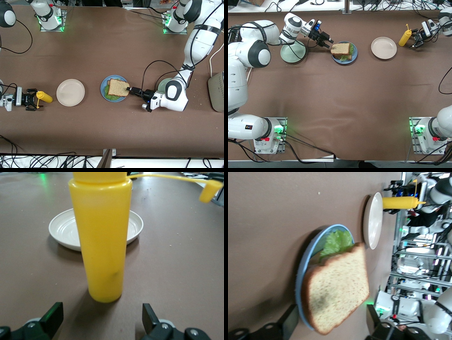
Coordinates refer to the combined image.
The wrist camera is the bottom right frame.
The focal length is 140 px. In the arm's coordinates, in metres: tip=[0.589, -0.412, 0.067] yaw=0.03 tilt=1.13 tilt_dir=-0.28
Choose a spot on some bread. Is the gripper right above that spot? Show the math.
Bread: pixel (338, 290)
Going straight down, the gripper lands at: (313, 301)
Offset right in the image ~ 0.048 m
Offset up in the image ~ -0.009 m (as if seen from straight overhead; perspective puts the point's pixel above the landing spot)
Image right, in the arm's axes = (cos(yaw), sin(yaw)) = (cos(0.03), sin(0.03)) = (1.000, 0.030)
Image up, in the arm's axes = (-sin(yaw), cos(yaw)) = (-0.030, 1.000)
Move = offset right * image right + offset up * image up = 0.048 * (1.000, 0.030) + (-0.009) * (-0.030, 1.000) = (0.048, -0.008) m
Target = tip + move = (0.589, -0.412) + (0.048, -0.008) = (0.637, -0.420) m
Length of the move = sqrt(0.048**2 + (-0.008)**2) = 0.049 m
Lined up (within 0.02 m)? 0.049 >= 0.02, so no
